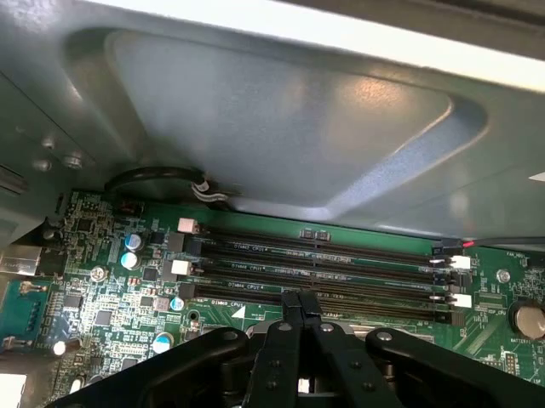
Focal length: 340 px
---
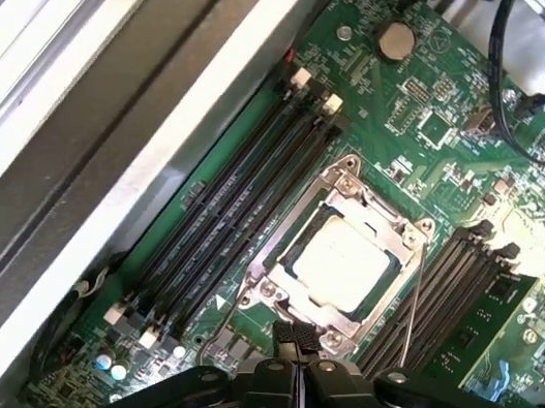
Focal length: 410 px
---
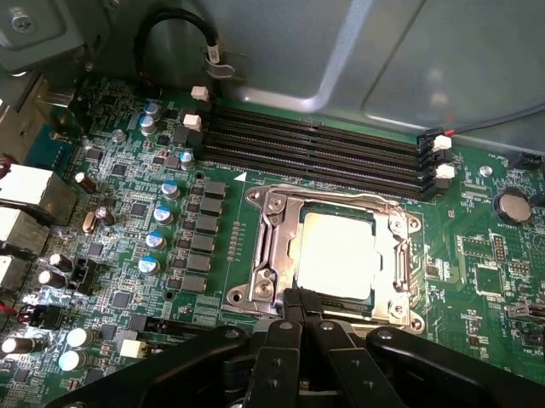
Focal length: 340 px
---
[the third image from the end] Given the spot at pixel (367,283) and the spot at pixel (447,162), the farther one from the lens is the spot at pixel (367,283).
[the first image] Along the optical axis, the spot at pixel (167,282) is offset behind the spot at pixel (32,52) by one hundred five millimetres.
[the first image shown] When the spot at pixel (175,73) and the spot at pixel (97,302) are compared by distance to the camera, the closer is the spot at pixel (175,73).
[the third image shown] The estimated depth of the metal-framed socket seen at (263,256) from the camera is one hundred seventy-one millimetres.
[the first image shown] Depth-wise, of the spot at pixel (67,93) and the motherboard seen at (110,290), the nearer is the spot at pixel (67,93).
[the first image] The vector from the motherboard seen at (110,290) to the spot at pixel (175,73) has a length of one hundred thirty-one millimetres.
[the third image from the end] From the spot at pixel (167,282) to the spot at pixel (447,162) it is one hundred thirty-eight millimetres.
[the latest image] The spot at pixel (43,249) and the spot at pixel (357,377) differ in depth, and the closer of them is the spot at pixel (357,377).
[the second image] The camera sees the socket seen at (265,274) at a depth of two hundred twelve millimetres.
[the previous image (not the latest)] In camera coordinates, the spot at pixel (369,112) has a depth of two hundred twenty-three millimetres.
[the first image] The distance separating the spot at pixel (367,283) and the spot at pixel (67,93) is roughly one hundred sixty-two millimetres.
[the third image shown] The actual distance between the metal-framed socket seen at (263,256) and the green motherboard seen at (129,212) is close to seventy-four millimetres.
